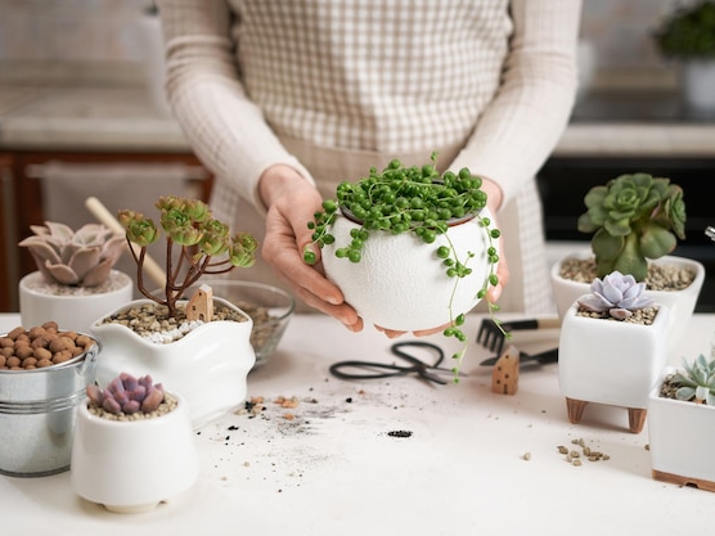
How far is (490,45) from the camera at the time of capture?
164 cm

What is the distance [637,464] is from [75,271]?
0.71 meters

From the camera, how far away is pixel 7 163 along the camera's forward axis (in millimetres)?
2626

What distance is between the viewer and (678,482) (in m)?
1.02

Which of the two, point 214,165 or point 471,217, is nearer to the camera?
point 471,217

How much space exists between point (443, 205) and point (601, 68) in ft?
7.77

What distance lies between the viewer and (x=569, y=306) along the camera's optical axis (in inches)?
50.9

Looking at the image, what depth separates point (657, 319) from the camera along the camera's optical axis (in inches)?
44.2

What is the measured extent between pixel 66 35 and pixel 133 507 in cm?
263

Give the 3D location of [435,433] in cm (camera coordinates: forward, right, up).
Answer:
(113, 9, -19)

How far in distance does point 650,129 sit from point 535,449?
166 centimetres

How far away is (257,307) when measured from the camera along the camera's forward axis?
1.33 metres

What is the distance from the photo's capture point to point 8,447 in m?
1.02

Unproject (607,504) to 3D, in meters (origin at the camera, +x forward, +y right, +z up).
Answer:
(0.98, 0.25, -0.23)

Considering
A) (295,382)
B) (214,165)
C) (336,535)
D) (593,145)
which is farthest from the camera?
(593,145)

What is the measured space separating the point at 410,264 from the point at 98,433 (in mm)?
352

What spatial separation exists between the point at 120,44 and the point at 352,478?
8.37ft

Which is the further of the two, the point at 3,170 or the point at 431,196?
the point at 3,170

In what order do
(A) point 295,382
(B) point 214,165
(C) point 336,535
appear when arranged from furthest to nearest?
(B) point 214,165 → (A) point 295,382 → (C) point 336,535

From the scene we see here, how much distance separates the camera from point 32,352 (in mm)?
1014

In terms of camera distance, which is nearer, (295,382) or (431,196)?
(431,196)

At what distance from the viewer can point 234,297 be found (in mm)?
1384

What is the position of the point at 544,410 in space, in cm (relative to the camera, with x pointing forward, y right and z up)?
(120, 23, -17)
